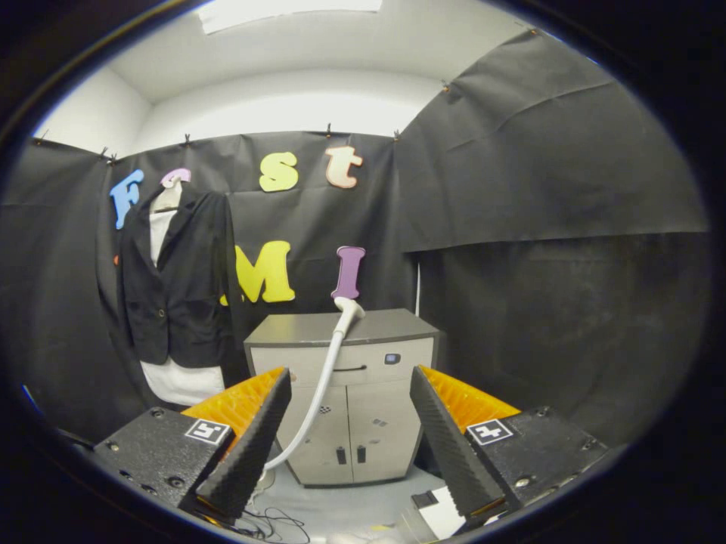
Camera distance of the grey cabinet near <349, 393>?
Approximately 58.4 cm.
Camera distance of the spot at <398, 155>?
Approximately 111.1 cm.
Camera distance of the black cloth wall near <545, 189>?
Approximately 39.9 cm.
